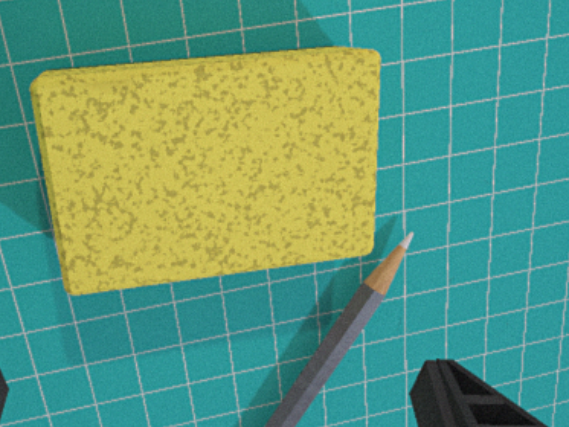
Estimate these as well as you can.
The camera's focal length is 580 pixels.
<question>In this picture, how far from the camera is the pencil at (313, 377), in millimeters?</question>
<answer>218 millimeters</answer>
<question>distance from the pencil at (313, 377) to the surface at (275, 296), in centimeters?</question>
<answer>3 centimeters</answer>
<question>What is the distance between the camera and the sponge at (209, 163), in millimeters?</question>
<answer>157 millimeters</answer>
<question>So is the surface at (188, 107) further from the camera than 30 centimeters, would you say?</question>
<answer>no</answer>
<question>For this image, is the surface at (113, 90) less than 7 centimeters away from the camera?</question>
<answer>no</answer>
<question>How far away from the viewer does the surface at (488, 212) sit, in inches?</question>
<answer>9 inches</answer>
